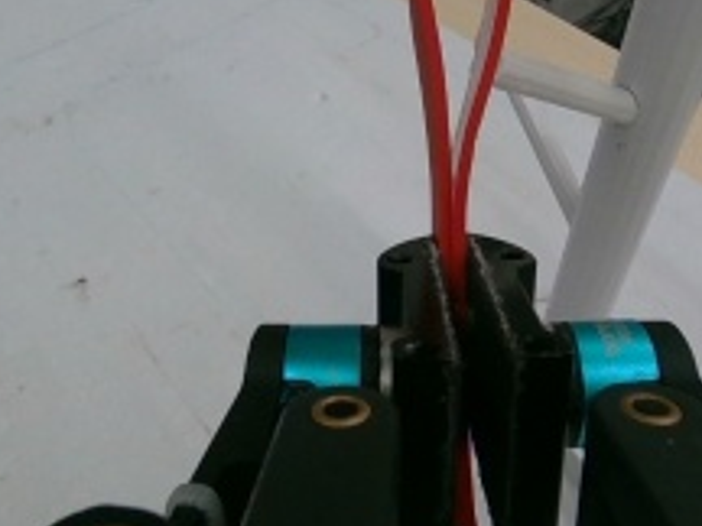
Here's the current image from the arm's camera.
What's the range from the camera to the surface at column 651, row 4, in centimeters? 14.1 centimeters.
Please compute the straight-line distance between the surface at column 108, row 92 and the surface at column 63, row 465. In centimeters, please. About 21.2 centimeters apart.
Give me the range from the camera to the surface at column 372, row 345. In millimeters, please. Close to 89 millimeters.
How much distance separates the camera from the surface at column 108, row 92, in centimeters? That's 38.5 centimeters.
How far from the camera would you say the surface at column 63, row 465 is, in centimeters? The depth is 25.4 centimeters.
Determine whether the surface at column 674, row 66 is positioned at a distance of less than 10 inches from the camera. yes
